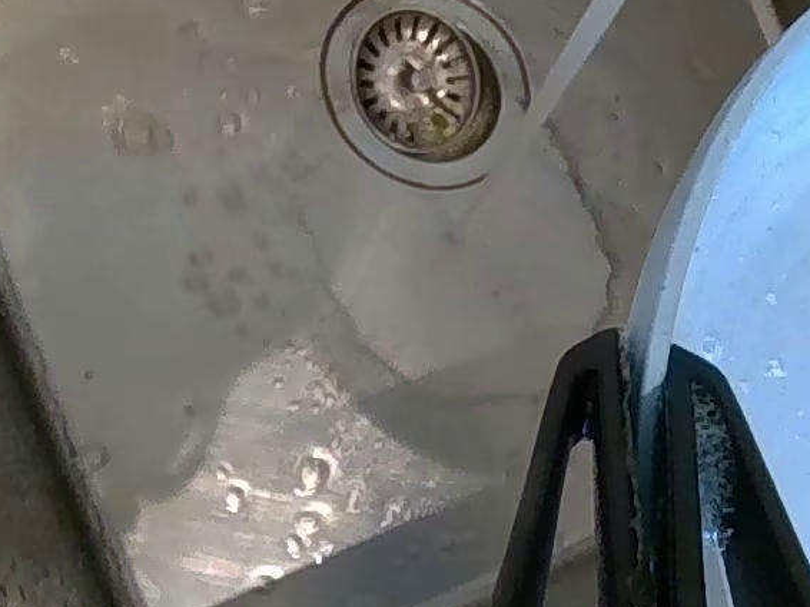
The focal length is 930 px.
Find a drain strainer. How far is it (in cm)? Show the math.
Position in the image: (418, 57)
Edges: (330, 33), (495, 124)
Apparent span = sqrt((495 - 330)**2 + (124 - 33)**2) = 188 px
True span ~ 9.8 cm
Distance from the camera = focal length * true span / apparent span = 930 * 9.8 / 188 = 48.5 cm
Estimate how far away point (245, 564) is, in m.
0.43
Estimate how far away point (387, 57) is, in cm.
49.7
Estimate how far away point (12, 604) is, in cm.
25.3
